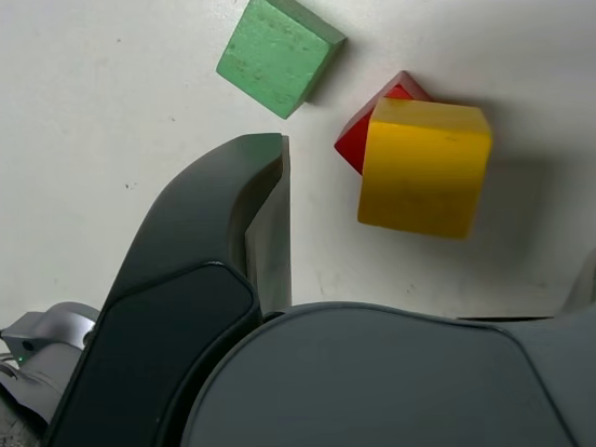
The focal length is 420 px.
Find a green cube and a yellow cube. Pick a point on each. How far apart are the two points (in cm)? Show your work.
Green cube: pixel (278, 51), depth ≈ 18.4 cm
Yellow cube: pixel (423, 164), depth ≈ 14.1 cm
Difference across the image ≈ 7.1 cm
Depth difference = 18.4 − 14.1 = 4.3 cm
Straight-line distance = √(difference across the image² + depth difference²) = √(7.1² + 4.3²) = 8.3 cm
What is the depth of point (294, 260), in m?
0.275
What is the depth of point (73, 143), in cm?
28.9
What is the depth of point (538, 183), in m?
0.210
